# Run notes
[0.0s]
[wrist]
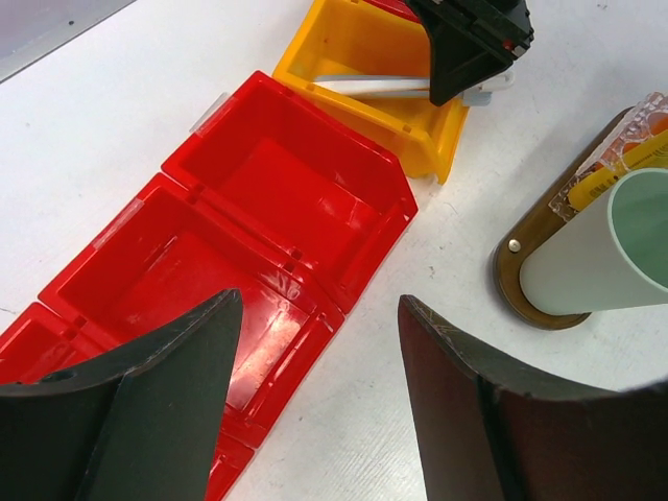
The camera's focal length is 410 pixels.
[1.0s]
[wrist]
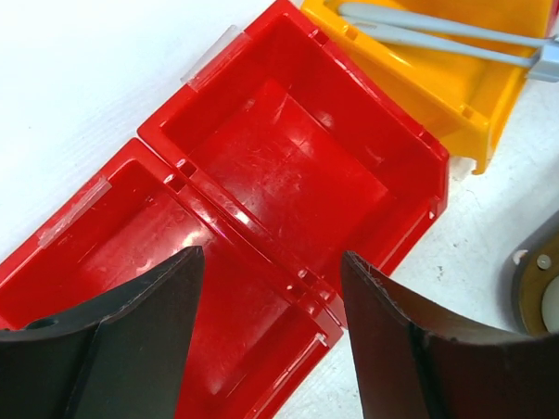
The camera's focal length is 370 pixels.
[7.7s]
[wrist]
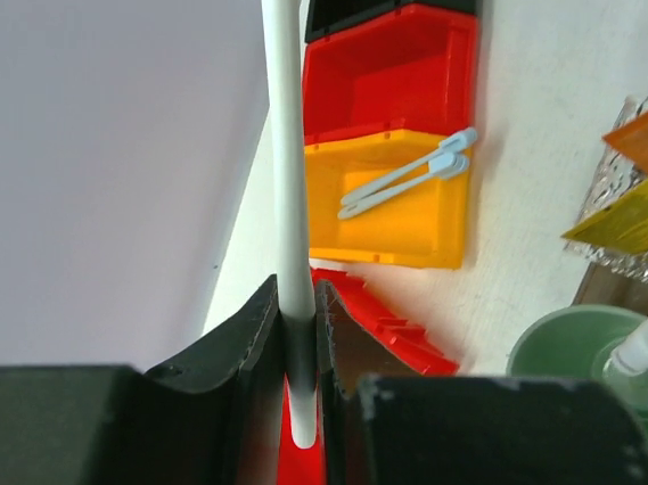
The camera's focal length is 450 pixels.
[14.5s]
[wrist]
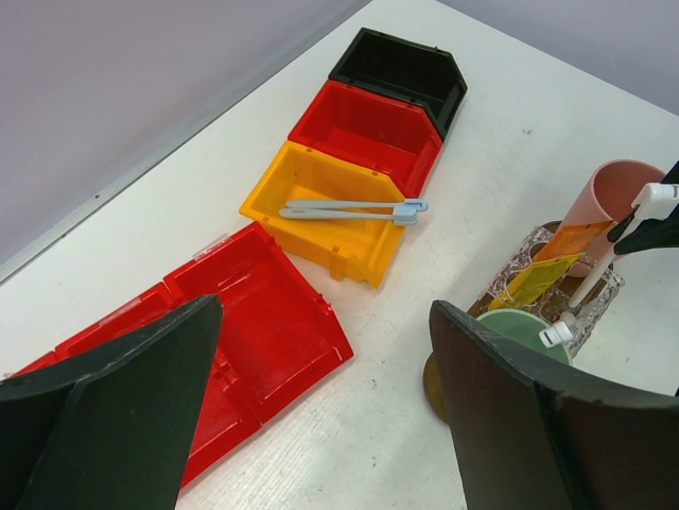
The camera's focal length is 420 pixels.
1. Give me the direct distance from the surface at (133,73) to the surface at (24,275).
I'd say 295 mm.
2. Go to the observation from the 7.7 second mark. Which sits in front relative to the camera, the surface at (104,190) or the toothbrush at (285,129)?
The toothbrush at (285,129), it seems.
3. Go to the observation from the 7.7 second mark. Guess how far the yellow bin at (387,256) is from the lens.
Looks like 393 mm.
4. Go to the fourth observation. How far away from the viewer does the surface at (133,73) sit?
536 mm from the camera.
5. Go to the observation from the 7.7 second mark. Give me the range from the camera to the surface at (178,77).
Approximately 588 mm.
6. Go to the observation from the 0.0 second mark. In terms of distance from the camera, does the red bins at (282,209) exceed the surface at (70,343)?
Yes
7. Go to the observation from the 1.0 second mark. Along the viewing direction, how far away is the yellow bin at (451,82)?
Estimated at 312 mm.
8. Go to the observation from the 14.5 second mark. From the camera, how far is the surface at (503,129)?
634 mm, roughly.
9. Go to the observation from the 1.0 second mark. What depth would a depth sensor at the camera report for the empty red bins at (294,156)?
Estimated at 286 mm.
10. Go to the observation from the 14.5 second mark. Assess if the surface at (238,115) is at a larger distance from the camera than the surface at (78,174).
Yes
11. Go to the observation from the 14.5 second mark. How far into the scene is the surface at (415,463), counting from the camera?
It's 433 mm away.
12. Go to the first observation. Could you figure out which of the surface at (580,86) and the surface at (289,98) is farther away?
It would be the surface at (580,86).
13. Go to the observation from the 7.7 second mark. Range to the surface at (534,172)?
396 mm or so.
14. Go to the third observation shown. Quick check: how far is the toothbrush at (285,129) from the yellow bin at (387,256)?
Looks like 311 mm.
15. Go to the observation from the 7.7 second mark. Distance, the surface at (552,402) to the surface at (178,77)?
I'd say 638 mm.
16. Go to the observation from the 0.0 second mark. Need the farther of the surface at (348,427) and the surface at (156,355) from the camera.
The surface at (348,427) is more distant.
